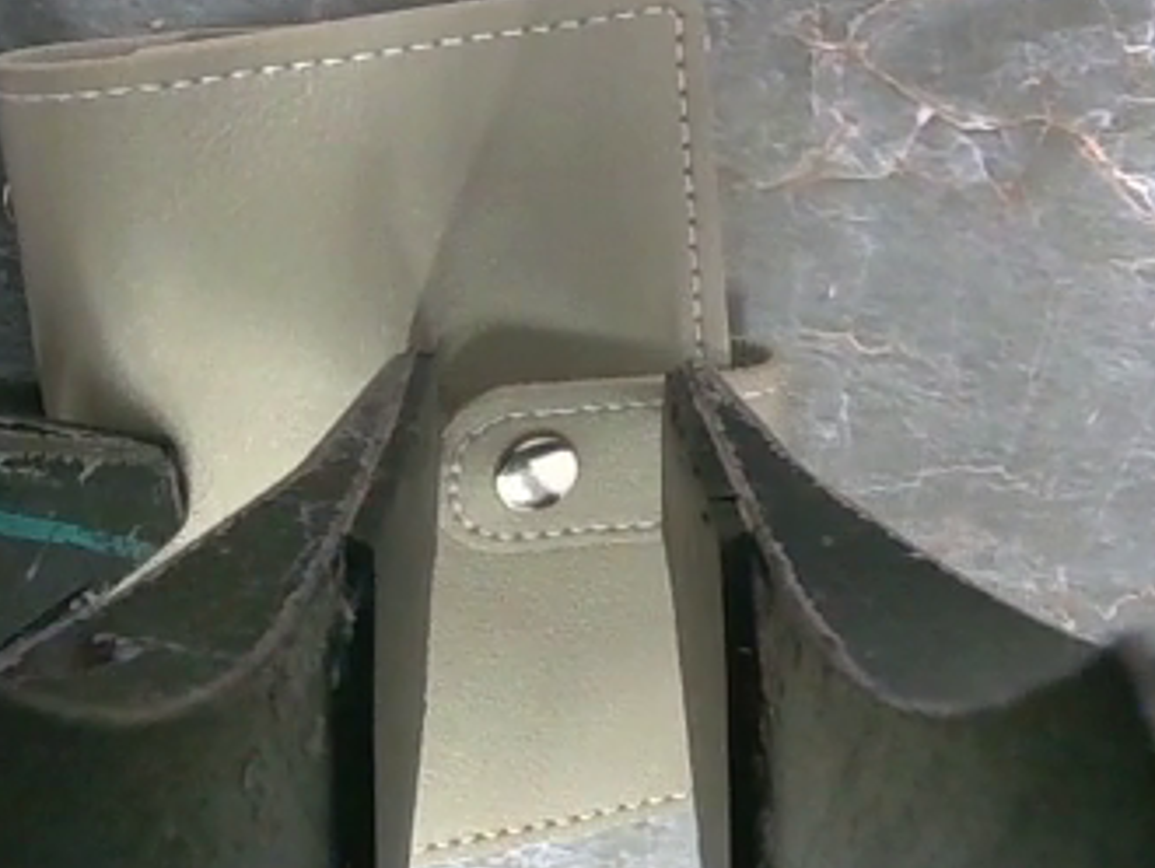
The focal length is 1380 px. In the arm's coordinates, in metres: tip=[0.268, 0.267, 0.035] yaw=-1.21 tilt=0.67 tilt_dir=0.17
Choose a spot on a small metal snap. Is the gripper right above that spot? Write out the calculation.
Small metal snap: at (533, 474)
Spot straight below the gripper: (539, 365)
Gap right in the image ~ -0.001 m
Gap up in the image ~ -0.012 m
Image right, in the arm's axes = (cos(yaw), sin(yaw)) = (cos(-1.21), sin(-1.21)) = (0.353, -0.936)
Image up, in the arm's axes = (-sin(yaw), cos(yaw)) = (0.936, 0.353)
Move = gap right * image right + gap up * image up = -0.001 * (0.353, -0.936) + (-0.012) * (0.936, 0.353) = (-0.012, -0.003) m
Goal = tip + move = (0.268, 0.267) + (-0.012, -0.003) = (0.256, 0.264) m
Length of the move = sqrt((-0.012)**2 + (-0.003)**2) = 0.012 m
Lined up (within 0.02 m)? 0.012 < 0.02, so yes
